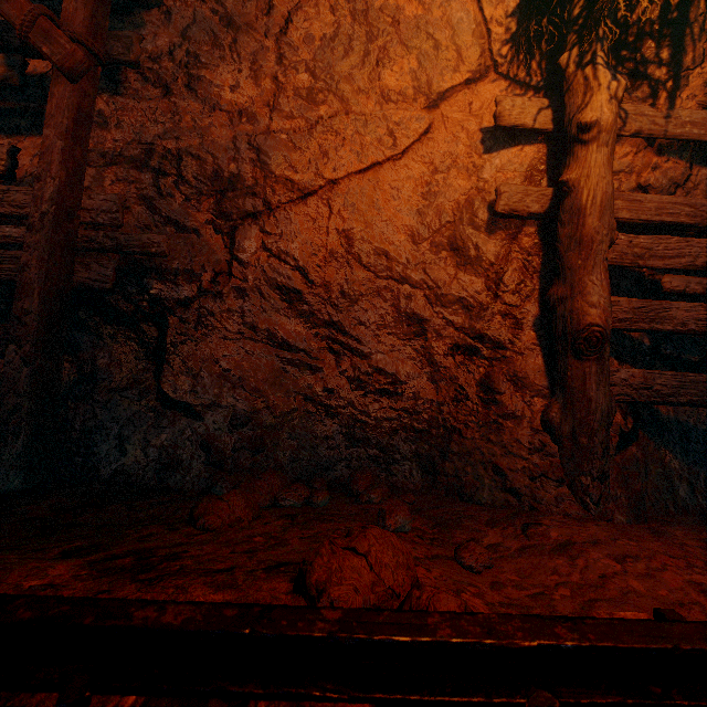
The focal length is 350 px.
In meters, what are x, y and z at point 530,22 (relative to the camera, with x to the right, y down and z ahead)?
(1.38, -2.58, 2.76)

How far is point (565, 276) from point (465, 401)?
3.66 feet

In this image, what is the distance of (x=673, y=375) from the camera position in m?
2.57

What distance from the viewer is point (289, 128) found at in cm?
294

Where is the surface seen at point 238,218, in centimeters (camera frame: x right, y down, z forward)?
(-94, -111, 289)

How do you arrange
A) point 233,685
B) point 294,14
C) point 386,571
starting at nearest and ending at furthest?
point 233,685 < point 386,571 < point 294,14

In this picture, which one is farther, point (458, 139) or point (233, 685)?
point (458, 139)

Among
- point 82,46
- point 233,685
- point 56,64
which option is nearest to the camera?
point 233,685

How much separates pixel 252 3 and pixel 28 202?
251cm

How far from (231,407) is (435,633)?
229 centimetres

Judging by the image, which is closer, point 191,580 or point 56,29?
point 191,580

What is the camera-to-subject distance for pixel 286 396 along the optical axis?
288cm

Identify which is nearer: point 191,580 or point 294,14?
point 191,580

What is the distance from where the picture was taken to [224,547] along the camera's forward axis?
140 centimetres

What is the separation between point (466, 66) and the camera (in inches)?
119

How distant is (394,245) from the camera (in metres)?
2.96

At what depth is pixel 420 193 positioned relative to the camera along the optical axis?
118 inches

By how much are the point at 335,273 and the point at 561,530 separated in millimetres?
2279

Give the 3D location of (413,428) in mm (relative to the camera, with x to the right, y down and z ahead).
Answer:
(495, 613, 2906)

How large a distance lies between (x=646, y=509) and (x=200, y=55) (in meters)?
4.89

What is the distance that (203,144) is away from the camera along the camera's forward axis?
296 centimetres

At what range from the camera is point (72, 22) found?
7.93 feet

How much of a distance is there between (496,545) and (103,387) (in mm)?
2944
